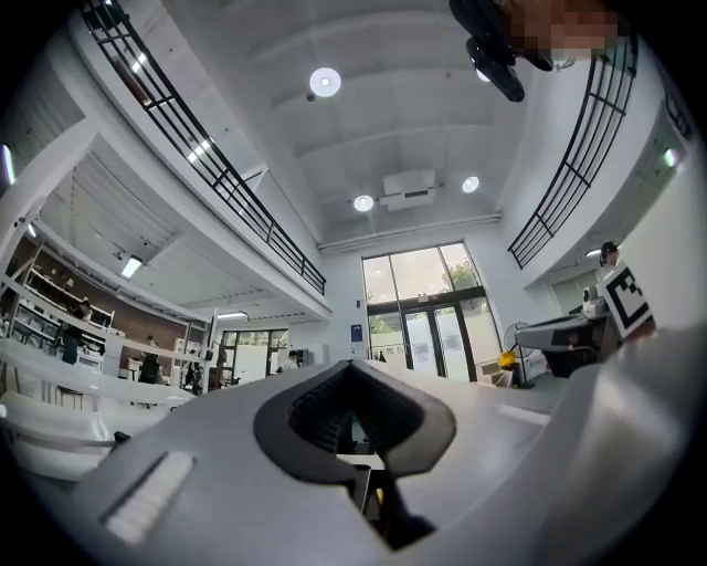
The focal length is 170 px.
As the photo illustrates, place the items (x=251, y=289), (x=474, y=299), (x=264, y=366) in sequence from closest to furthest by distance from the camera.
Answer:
(x=251, y=289) < (x=474, y=299) < (x=264, y=366)

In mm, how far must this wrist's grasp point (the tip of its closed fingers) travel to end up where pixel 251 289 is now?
3686

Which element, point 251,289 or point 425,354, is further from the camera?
point 425,354

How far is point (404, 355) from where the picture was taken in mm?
4052

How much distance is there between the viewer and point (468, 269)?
467.3 centimetres

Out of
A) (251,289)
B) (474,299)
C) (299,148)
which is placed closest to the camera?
(251,289)

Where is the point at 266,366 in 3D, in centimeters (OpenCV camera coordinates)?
(-275.9, 289.3, 490.4)

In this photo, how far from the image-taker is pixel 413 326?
4.360 m

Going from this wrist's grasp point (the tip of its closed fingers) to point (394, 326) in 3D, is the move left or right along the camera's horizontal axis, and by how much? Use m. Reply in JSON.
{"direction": "right", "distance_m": 1.260}

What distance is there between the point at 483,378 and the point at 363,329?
3.497 metres

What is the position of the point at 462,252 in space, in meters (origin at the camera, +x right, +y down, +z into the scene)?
(3.826, -0.942, 4.972)

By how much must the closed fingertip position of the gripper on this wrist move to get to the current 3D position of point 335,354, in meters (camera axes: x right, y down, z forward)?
(-0.383, 1.951, 4.174)

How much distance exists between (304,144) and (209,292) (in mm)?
4378

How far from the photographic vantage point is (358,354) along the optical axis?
4151 mm

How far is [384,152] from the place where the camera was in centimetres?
385.5

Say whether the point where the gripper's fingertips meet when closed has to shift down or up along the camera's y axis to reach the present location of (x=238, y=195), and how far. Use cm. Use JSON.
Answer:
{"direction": "up", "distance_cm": 149.2}

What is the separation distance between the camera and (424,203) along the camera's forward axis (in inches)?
175.13

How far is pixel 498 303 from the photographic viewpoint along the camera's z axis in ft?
12.315

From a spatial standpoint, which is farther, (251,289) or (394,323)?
(394,323)

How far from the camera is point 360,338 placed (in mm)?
4317

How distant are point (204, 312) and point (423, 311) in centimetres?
619.0

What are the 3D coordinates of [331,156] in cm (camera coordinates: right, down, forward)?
(-46.3, -335.9, 389.3)

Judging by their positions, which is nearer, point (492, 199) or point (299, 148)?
point (299, 148)

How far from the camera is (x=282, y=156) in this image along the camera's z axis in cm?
330.1

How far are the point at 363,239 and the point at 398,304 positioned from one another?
7.445ft

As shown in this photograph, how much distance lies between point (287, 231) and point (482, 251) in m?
5.829

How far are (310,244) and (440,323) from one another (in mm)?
4385
